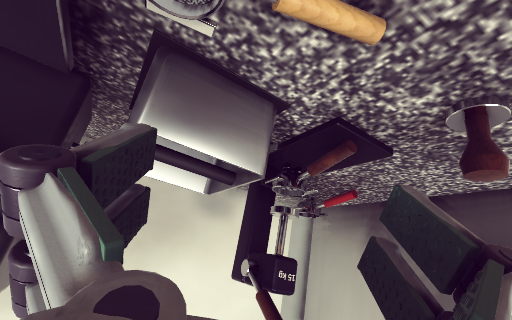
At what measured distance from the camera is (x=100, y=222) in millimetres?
51

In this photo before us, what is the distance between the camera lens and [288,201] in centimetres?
86.9

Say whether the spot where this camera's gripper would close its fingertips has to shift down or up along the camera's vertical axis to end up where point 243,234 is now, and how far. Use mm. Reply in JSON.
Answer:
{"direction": "down", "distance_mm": 137}

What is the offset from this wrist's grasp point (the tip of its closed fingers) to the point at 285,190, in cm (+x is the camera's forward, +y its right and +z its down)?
(40.9, 5.6, 4.2)

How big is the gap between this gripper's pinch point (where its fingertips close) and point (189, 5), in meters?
0.16

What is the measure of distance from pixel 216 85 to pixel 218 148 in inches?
3.12

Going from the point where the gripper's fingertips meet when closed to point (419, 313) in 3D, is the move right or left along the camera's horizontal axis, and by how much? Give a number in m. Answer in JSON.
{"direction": "right", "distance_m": 0.054}

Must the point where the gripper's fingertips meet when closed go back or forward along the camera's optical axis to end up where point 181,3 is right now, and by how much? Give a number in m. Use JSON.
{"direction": "forward", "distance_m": 0.064}

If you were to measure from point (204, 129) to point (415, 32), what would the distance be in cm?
22.2

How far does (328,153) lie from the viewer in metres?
0.41

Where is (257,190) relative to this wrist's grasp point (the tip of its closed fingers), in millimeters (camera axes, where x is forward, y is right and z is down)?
(438, -2, 45)

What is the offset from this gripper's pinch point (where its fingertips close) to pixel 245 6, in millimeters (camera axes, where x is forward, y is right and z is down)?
(106, -15, -160)

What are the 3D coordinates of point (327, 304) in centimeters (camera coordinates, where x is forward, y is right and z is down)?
(76.5, 21.2, 42.8)

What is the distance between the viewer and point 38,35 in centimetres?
27.5

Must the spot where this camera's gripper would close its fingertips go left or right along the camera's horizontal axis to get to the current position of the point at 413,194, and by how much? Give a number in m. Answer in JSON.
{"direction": "right", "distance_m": 0.063}

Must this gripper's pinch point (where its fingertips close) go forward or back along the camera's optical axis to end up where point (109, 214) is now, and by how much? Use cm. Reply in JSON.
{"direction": "back", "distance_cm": 2.9}

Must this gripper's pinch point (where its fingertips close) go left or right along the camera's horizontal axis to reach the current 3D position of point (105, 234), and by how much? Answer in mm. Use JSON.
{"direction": "left", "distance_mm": 33}

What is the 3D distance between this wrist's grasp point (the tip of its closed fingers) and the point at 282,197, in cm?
71.9

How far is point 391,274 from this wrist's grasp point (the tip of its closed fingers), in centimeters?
6.2

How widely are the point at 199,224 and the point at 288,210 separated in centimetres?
35.3
